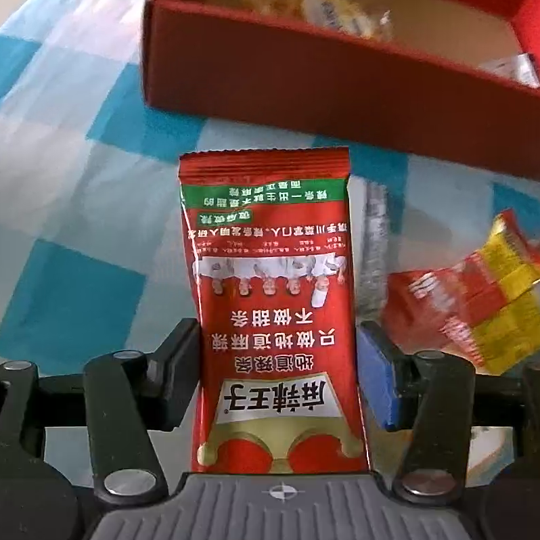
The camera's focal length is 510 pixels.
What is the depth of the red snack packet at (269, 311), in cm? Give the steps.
Actual size: about 4.7 cm
Endpoints: (197, 315), (353, 308)
Size in pixels = sqrt((353 - 197)^2 + (315 - 308)^2) = 156 px
Depth = focal length * actual size / size in pixels = 510 * 4.7 / 156 = 15.4 cm
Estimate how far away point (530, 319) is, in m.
0.21
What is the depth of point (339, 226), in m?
0.16
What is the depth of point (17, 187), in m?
0.21
